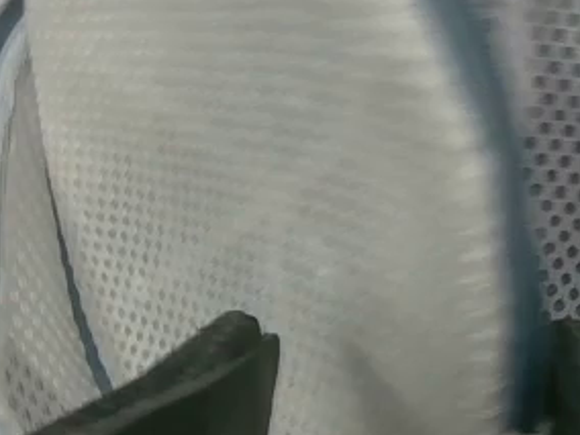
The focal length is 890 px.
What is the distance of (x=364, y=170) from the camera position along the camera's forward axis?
0.452 ft

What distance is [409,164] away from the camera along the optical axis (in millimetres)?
131

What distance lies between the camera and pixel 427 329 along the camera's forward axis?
13.3 centimetres

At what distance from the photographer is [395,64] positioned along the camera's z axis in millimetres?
130

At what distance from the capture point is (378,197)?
137 millimetres

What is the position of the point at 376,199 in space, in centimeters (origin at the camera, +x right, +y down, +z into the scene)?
(1.4, -0.3, 13.7)

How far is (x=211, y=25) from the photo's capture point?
0.509ft

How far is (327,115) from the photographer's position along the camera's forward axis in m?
0.141

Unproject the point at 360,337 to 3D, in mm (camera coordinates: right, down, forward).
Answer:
(12, 20, 144)

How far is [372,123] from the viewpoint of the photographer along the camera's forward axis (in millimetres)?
135

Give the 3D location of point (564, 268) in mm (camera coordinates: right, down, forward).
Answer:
(47, 9, 147)

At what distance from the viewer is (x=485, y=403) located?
127 mm
